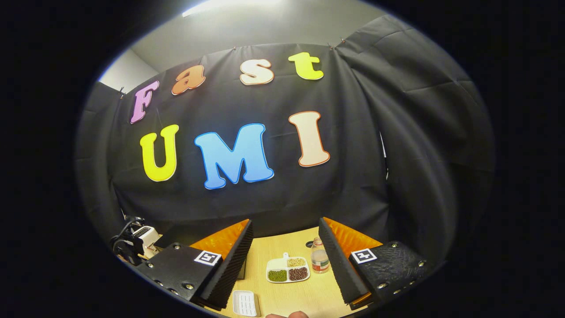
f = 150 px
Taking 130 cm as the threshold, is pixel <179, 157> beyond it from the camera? no
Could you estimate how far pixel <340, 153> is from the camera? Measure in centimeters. approx. 65 cm
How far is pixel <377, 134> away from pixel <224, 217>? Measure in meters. approx. 0.88 m
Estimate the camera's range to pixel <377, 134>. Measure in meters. approx. 0.57 m
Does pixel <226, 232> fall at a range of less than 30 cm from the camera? yes
